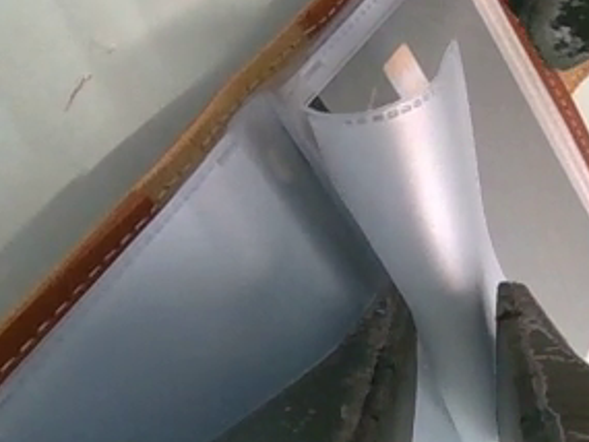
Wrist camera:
<question>From where this photo was taken, how far away is the point at 218,104?
(A) 140 millimeters (B) 66 millimeters</question>
<answer>A</answer>
<question>Tell me whether the point at 536,85 is closer to the camera than the point at 375,166.
(A) No (B) Yes</question>
<answer>A</answer>
<question>what depth is the point at 563,312 at
(A) 1190 millimeters (B) 182 millimeters (C) 637 millimeters (D) 340 millimeters</question>
<answer>B</answer>
